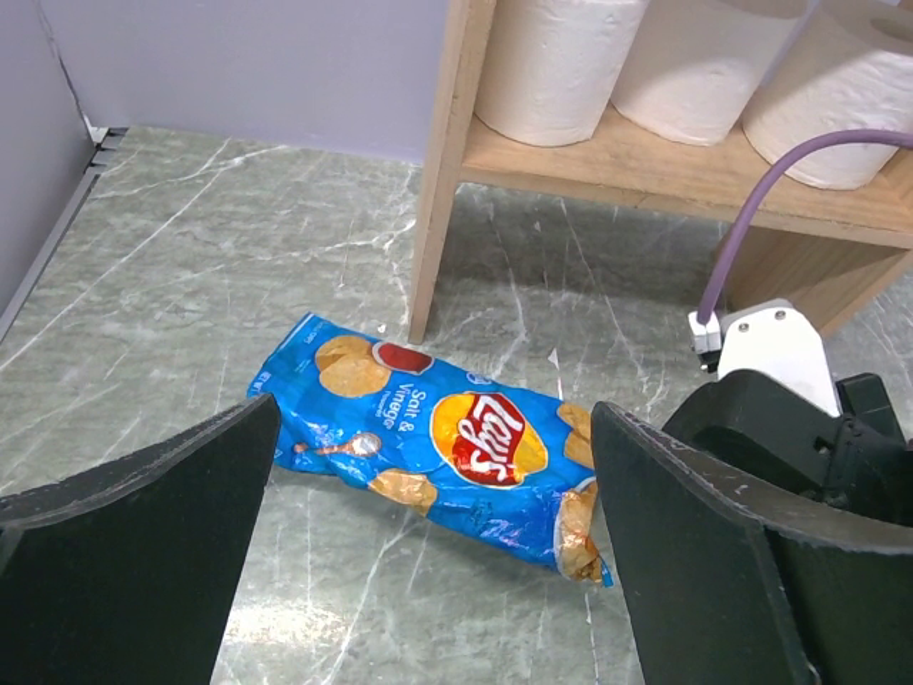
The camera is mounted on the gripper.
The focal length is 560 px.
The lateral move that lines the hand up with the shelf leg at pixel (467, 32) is 1.0 cm right.
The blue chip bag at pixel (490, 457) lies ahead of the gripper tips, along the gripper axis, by 12.0 cm.
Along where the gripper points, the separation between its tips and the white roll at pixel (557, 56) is 29.5 cm.
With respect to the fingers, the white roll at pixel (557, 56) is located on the right.
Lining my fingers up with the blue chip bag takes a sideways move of 3.1 cm right.
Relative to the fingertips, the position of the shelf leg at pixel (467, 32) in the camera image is higher.
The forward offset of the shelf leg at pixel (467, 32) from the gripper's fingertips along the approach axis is 25.4 cm.
